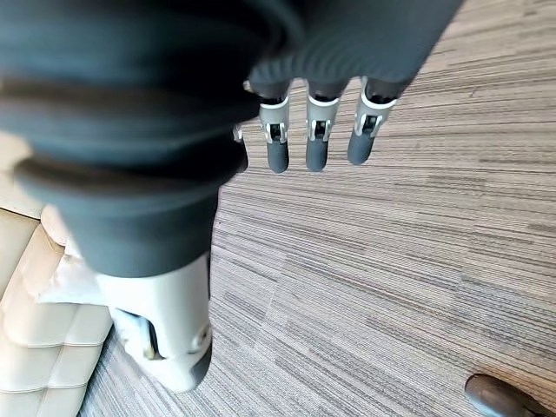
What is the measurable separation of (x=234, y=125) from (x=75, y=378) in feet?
5.229

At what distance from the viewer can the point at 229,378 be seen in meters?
0.833

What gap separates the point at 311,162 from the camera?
0.610 feet

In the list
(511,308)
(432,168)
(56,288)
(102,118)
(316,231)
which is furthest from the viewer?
(56,288)

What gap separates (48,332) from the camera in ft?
3.633

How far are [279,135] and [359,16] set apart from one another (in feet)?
0.292

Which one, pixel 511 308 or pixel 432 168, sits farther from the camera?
pixel 432 168

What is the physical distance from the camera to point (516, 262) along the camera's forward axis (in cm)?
50.2

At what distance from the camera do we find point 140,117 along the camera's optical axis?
0.045 meters

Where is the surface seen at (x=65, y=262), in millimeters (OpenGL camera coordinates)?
(-751, -156, -1032)

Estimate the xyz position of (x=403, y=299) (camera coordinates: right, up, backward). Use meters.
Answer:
(0.302, -0.171, -0.602)

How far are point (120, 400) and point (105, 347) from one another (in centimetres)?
28.0

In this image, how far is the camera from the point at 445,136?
623 mm

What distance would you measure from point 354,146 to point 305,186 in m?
0.692

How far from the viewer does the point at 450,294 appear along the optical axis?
552 millimetres

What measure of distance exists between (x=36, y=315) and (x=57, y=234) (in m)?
0.326

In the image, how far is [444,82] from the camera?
656mm

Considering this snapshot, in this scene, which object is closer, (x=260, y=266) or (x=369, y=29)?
(x=369, y=29)

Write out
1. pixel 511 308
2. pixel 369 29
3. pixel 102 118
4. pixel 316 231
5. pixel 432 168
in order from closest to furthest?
pixel 102 118 → pixel 369 29 → pixel 511 308 → pixel 432 168 → pixel 316 231

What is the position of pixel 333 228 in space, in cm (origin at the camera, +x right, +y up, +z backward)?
(18.5, -1.8, -75.0)

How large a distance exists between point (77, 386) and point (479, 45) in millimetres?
1857

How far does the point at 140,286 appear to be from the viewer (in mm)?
62

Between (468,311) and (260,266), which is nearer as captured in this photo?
(468,311)
